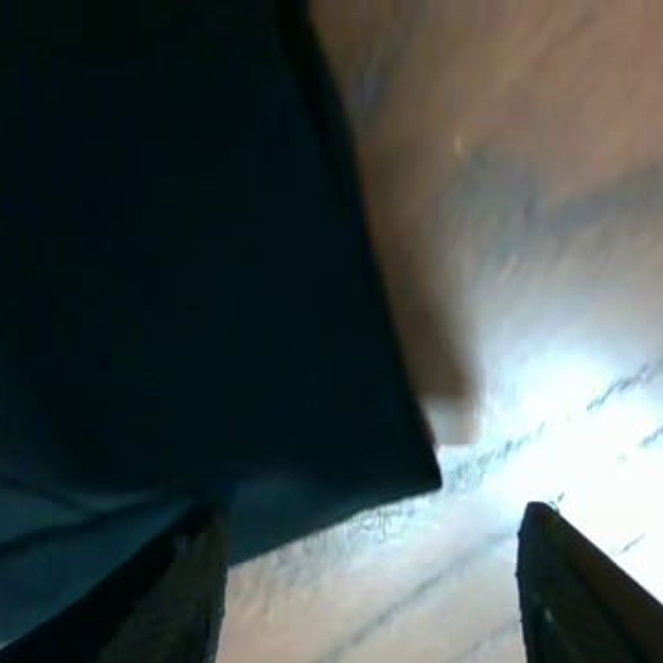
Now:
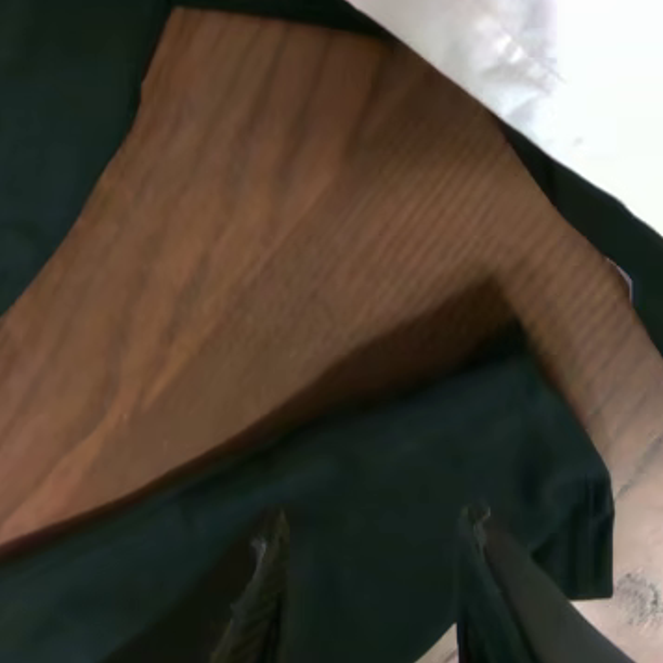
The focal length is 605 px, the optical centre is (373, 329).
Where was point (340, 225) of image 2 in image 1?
out of view
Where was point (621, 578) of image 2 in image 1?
[459, 170]
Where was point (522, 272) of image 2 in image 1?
out of view
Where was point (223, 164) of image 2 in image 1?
out of view
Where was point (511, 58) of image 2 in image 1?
out of view
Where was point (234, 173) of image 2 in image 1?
out of view
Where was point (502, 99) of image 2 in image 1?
out of view
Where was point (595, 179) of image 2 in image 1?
out of view
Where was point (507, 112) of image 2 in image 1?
out of view
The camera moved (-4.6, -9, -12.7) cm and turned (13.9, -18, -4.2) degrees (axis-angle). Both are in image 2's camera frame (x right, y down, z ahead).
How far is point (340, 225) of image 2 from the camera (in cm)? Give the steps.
In image 1: out of view, so can't triangulate
Depth by eye ≈ 23.6 cm
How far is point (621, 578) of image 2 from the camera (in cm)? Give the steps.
In image 1: (459, 170)
Lens distortion: small
Without the rotation = (459, 170) rotated by (-13.9, 18, 4.2) degrees = (670, 328)
Disparity in y = 328 − 578 = -250 px
Pixels from centre = 328 − 329 = -1 px
Depth = (focal length × move down − pixels from centre × move ahead) / disparity = (605 × (-9) − (-1) × (-12.7)) / (-250) = (-5445 − 12.7) / (-250) = -5457.7 / (-250) = 21.8 cm
